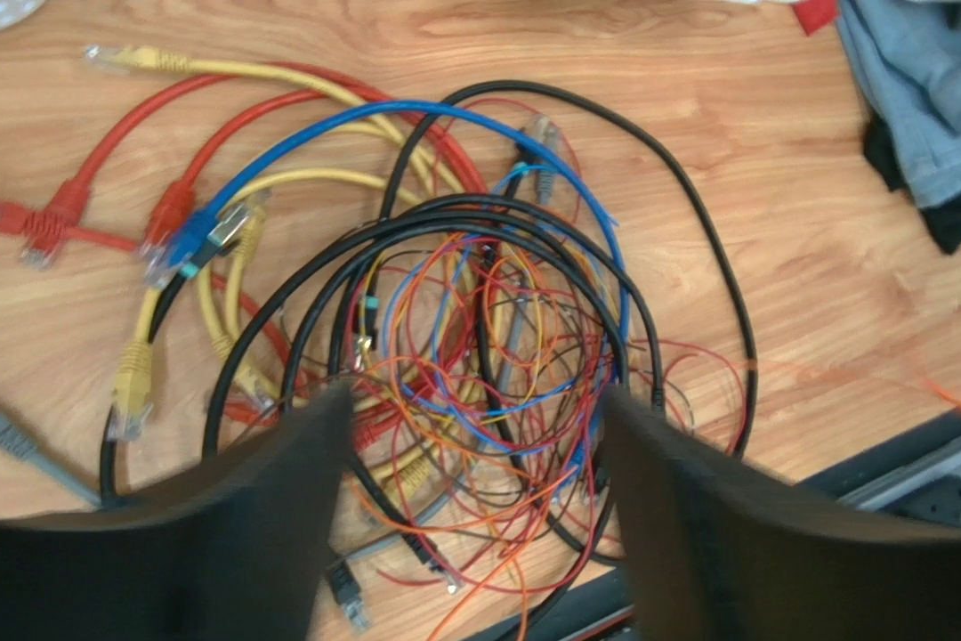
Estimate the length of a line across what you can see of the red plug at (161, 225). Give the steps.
Actual span ≈ 4.3 cm
Endpoints: (142, 256), (190, 182)
Apparent span = √((190 - 142)² + (256 - 182)²) = 88 px
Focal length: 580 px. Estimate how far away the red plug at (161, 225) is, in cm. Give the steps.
Depth = focal length × actual span / apparent span = 580 × 4.3 / 88 = 28.3 cm
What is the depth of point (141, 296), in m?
0.28
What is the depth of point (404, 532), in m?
0.30
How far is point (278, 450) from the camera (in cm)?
9.5
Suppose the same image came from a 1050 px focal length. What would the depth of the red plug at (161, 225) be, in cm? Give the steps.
Depth = focal length × actual span / apparent span = 1050 × 4.3 / 88 = 51.3 cm
